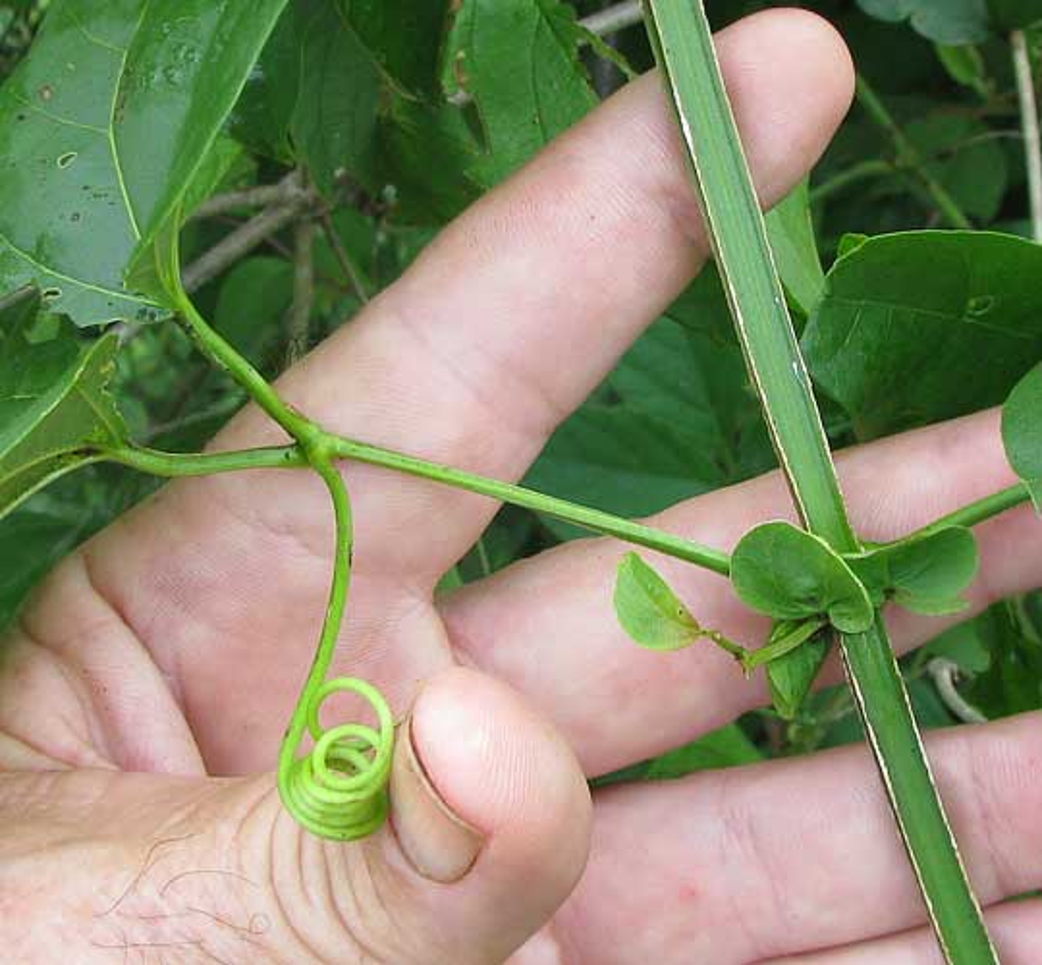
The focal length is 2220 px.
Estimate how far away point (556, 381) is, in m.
0.315
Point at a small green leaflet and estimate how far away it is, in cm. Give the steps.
Pixel: (797, 578)
Edges: (736, 549), (873, 614)
Span in the image = √((873 − 736)² + (614 − 549)²) = 152 px
Real span ≈ 1.8 cm
Distance = focal length × real span / span in the image = 2220 × 1.8 / 152 = 26.3 cm
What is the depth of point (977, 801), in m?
0.313
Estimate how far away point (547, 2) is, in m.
0.304
